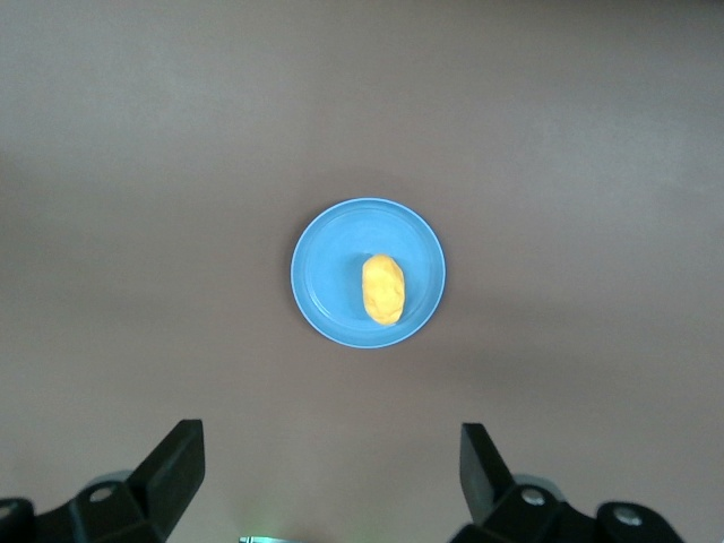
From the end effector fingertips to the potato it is 37 cm.
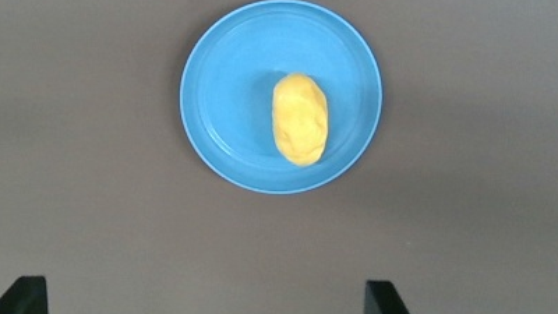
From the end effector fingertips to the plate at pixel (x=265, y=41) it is 38 cm.
